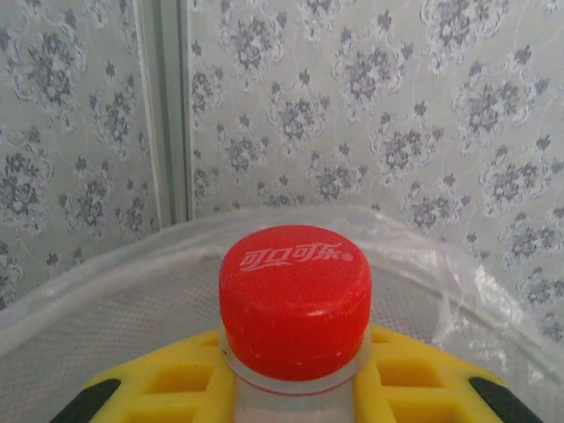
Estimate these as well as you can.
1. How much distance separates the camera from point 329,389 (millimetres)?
64 millimetres.
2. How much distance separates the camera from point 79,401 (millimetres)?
57 millimetres.
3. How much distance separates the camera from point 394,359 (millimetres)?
69 millimetres.
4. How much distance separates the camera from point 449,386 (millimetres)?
59 millimetres.
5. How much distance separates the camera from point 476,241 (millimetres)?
405 millimetres.
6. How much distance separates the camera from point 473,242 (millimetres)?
408 millimetres.
